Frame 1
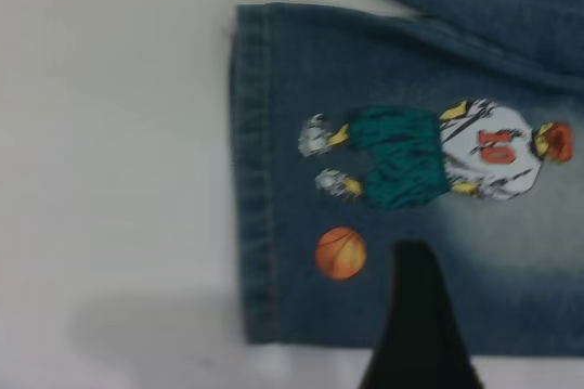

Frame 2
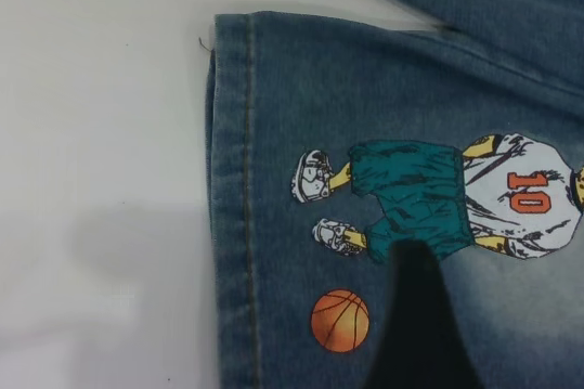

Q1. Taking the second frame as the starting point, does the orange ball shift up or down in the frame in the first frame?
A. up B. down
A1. A

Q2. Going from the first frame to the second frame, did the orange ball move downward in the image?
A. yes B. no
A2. A

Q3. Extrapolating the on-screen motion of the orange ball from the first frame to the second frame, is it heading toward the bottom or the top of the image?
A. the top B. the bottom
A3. B

